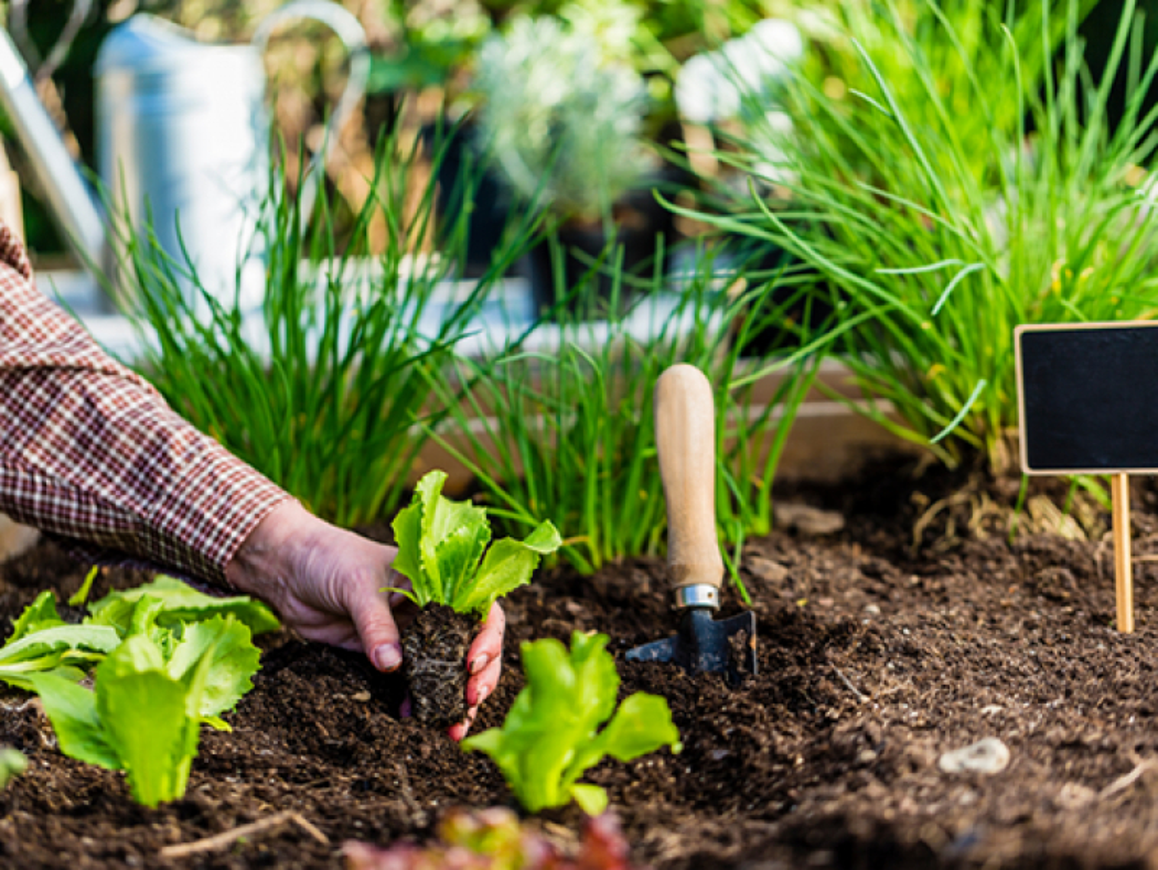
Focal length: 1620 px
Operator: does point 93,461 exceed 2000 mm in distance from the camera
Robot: no
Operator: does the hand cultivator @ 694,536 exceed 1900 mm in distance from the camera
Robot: no
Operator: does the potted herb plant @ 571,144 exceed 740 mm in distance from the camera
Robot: yes
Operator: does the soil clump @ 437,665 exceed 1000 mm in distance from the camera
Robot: no
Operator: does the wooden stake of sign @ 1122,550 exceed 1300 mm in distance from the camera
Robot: no
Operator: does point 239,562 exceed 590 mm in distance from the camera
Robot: yes
